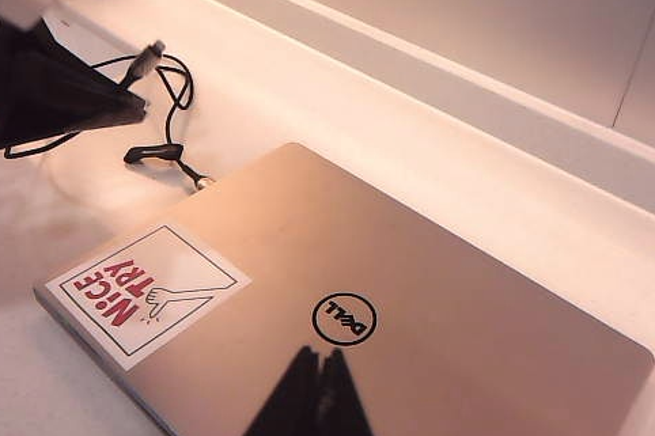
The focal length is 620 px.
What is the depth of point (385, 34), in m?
0.661
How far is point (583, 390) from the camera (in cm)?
36.0
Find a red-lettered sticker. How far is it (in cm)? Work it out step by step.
Pixel: (139, 294)
Endpoints: (85, 328), (204, 244)
Span in pixels = √((204 - 85)² + (328 - 244)²) = 146 px
True span ≈ 8.8 cm
Depth = focal length · true span / span in pixels = 620 · 8.8 / 146 = 37.4 cm
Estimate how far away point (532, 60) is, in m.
0.563
